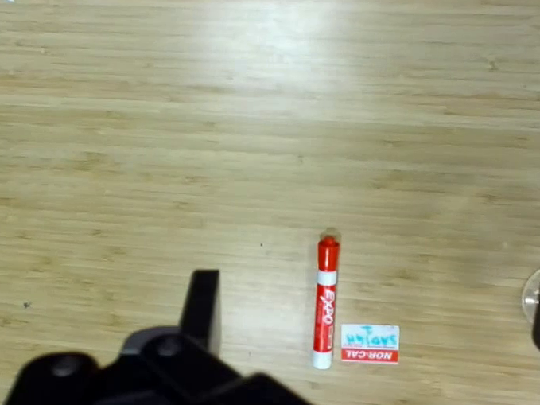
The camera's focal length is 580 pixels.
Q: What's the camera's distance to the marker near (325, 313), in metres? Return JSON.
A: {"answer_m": 0.500}
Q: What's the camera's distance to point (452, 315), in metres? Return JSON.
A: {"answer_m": 0.503}
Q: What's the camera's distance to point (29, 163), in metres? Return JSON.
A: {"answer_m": 0.530}
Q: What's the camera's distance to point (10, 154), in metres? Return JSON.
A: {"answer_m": 0.531}
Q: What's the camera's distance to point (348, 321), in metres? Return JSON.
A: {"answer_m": 0.520}
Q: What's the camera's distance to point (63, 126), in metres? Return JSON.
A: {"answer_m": 0.516}
